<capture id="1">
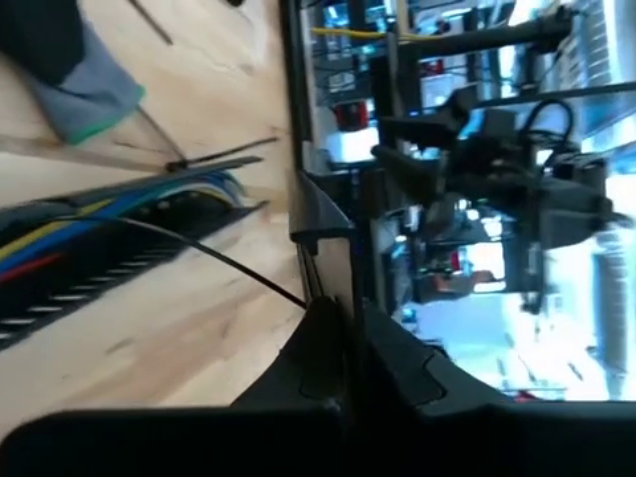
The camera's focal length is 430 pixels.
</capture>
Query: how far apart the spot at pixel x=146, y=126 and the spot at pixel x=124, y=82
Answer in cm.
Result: approx. 5.4 centimetres
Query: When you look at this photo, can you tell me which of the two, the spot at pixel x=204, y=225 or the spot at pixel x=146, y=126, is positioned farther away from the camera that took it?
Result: the spot at pixel x=204, y=225
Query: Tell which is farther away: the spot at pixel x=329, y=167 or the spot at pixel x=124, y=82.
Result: the spot at pixel x=329, y=167
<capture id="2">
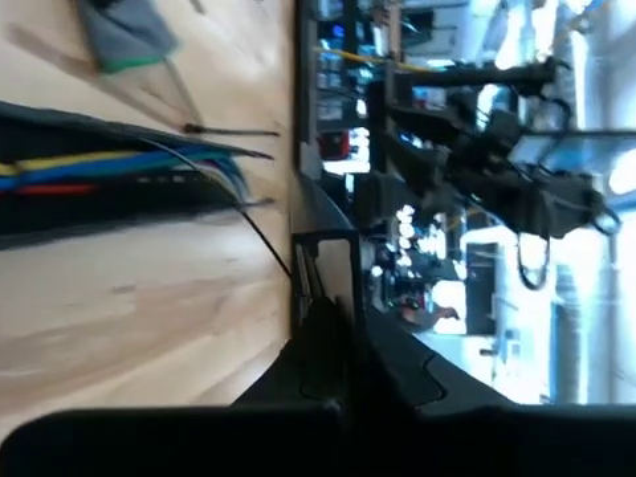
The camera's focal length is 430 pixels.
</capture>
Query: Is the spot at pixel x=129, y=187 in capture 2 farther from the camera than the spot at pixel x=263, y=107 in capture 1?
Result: no
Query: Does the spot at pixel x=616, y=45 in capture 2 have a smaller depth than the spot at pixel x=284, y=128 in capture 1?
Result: no
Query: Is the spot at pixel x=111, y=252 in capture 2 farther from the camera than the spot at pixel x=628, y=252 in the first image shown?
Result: no
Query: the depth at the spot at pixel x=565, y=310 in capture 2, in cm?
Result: approx. 393.4 centimetres
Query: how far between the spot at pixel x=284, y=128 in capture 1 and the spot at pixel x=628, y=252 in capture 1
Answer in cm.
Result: approx. 415.6 centimetres
